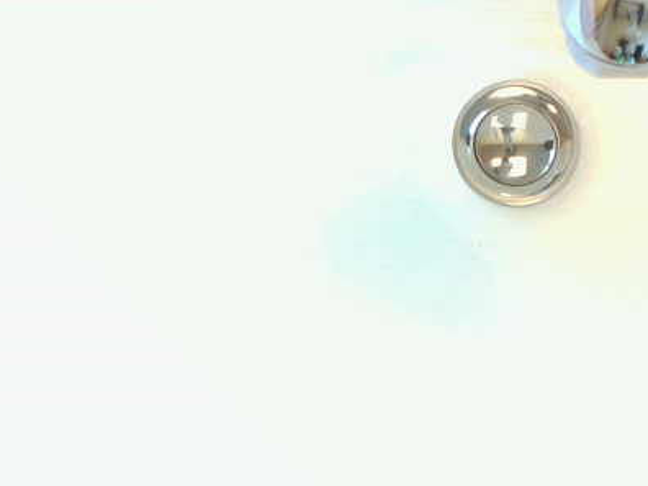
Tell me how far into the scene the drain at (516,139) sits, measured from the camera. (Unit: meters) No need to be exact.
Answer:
about 0.48 m
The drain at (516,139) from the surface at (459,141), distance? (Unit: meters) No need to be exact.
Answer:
about 0.03 m
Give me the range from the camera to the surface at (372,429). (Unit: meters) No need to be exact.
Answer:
about 0.48 m
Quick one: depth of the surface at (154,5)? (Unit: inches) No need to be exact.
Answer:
about 20 in
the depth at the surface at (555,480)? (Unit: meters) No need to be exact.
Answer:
about 0.47 m
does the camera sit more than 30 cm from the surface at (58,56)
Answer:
yes
